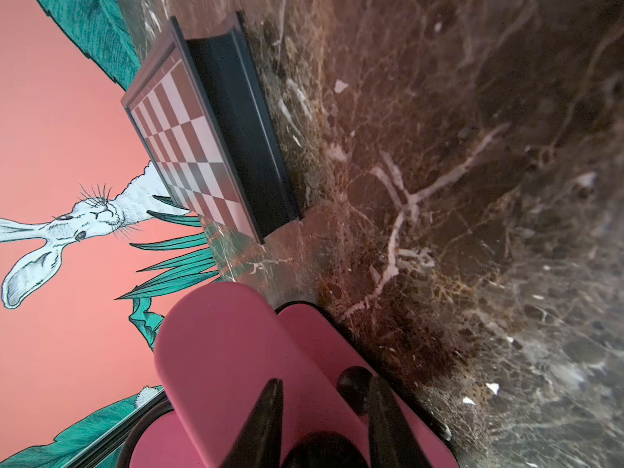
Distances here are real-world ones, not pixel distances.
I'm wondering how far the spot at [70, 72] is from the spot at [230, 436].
~42.6 cm.
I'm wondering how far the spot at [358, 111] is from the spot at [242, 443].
~12.3 cm.
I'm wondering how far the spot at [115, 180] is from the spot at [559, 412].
~53.4 cm.
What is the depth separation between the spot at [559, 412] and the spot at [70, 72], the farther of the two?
~21.6 cm.
